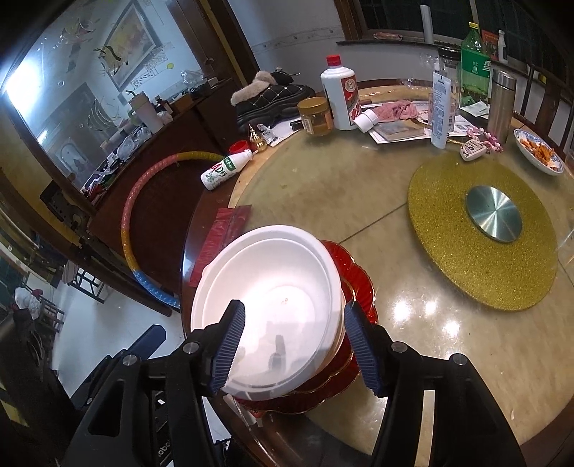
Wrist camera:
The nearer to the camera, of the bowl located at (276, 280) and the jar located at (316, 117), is the bowl.
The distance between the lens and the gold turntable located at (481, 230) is 24.9 cm.
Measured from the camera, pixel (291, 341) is 18.4 cm away.
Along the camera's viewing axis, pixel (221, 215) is 44.8 cm out.
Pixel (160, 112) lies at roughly 90.8 cm from the camera.
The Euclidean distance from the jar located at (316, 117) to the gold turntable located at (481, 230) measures 40.0 cm.
